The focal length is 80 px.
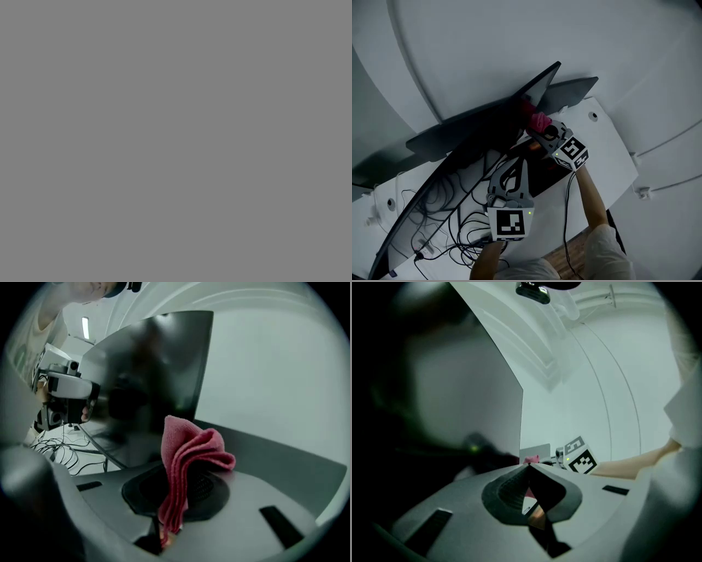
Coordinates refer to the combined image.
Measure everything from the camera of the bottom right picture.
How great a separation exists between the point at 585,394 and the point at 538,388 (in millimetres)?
468

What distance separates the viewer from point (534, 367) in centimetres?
75.5

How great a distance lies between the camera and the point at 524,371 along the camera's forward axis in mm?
610

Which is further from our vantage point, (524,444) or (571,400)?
(571,400)

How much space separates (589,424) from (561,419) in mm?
276

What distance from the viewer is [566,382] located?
0.79 m

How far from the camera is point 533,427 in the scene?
1.960ft

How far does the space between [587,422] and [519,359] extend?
804mm

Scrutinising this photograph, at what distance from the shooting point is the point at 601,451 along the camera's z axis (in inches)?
22.23

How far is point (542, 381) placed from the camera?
833mm

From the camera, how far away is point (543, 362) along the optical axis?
85.4cm

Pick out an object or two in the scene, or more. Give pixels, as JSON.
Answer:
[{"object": "cloth", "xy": [531, 459]}]

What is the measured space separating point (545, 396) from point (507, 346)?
23.13 inches

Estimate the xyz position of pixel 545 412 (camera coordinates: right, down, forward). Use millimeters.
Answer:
(175, -103, 792)

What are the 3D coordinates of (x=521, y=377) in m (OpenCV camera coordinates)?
(-0.045, -0.327, 0.563)

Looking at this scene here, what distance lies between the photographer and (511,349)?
51.3 centimetres

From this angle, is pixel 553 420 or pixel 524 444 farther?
pixel 553 420

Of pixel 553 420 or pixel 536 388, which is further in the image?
pixel 553 420
